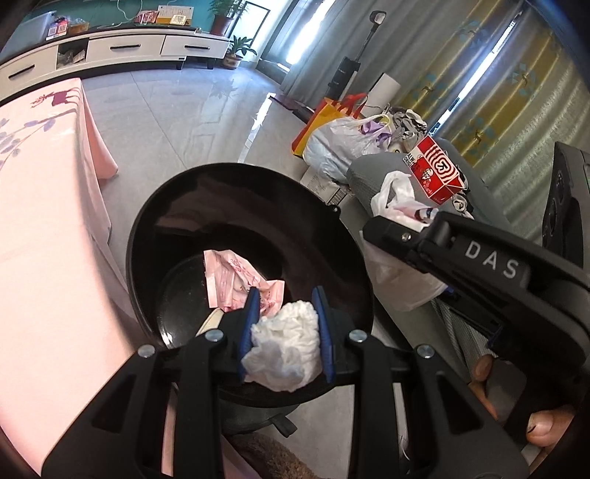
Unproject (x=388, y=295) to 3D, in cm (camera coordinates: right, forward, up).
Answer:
(6.3, 12.7, -3.6)

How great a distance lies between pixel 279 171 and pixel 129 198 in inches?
26.39

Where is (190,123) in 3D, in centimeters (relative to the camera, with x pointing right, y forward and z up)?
(-47.6, 95.8, 57.0)

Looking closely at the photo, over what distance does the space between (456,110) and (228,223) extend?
1.70 meters

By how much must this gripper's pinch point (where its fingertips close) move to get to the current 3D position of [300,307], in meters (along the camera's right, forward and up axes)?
(0.007, -0.032, 0.003)

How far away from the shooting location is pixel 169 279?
287 millimetres

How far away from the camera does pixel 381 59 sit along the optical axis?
124.6 centimetres

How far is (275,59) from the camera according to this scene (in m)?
2.11

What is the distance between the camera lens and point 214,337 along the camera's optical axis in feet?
0.24

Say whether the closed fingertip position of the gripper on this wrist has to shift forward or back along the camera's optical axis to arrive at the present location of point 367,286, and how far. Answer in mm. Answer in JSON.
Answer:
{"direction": "forward", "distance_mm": 88}

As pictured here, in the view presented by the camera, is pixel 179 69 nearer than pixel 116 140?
No

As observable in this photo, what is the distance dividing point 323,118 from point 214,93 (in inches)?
33.12

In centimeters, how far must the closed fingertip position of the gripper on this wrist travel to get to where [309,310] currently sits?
3.5

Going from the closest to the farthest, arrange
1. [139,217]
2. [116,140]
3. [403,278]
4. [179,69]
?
[403,278]
[139,217]
[116,140]
[179,69]

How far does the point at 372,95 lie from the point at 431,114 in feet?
1.56

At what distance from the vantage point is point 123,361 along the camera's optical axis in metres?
0.09

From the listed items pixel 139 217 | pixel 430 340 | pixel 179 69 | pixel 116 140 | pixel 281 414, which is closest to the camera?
pixel 139 217

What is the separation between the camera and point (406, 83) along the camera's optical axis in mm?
1233

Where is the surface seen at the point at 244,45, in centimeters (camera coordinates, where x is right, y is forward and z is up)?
(-42.5, 167.0, 197.5)

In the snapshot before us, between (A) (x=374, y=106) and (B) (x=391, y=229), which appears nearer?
(B) (x=391, y=229)

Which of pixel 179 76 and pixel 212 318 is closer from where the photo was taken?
pixel 212 318

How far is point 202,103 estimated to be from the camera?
1.13m

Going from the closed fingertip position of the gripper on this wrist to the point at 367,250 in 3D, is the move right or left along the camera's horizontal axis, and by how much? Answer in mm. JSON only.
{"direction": "right", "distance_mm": 52}

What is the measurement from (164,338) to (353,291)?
0.24m

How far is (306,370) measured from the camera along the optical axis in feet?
0.25

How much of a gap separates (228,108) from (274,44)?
1603 mm

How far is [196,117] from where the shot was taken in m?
1.01
